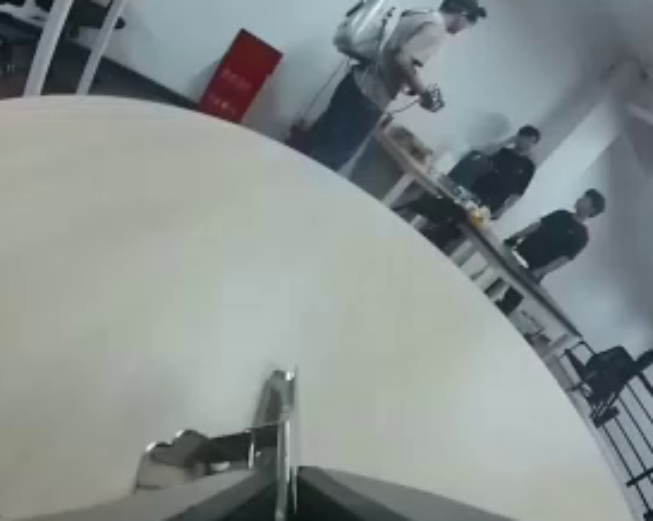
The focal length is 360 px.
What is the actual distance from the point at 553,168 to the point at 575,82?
62.6 centimetres

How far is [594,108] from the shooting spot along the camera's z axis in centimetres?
214.2

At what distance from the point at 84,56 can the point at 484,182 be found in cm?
244.1

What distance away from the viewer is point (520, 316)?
274.6 centimetres

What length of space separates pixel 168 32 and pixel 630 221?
3813 mm

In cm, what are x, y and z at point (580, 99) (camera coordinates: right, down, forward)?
(178.4, -118.0, 223.5)

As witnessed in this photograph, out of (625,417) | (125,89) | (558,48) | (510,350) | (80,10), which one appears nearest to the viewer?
(510,350)

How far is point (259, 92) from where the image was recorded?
186.9cm

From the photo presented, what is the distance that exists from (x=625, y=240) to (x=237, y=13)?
3.649 metres

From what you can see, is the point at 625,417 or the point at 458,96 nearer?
the point at 458,96

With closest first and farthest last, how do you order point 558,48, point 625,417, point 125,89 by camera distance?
point 125,89 → point 558,48 → point 625,417

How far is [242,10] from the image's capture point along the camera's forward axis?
5.697ft

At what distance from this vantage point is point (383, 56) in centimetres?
146.2

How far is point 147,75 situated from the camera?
1.810 meters

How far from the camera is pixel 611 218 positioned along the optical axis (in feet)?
9.220

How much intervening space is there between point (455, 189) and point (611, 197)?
1.847m

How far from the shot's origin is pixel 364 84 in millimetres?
1512

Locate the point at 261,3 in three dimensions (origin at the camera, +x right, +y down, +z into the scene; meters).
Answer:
(-0.318, -1.378, 1.733)

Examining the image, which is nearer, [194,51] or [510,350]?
[510,350]

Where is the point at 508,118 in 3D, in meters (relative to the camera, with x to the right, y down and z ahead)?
(1.219, -0.976, 2.282)

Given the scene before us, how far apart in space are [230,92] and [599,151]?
2549 millimetres

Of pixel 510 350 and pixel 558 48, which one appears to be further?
pixel 558 48

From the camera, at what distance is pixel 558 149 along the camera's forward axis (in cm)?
228.1
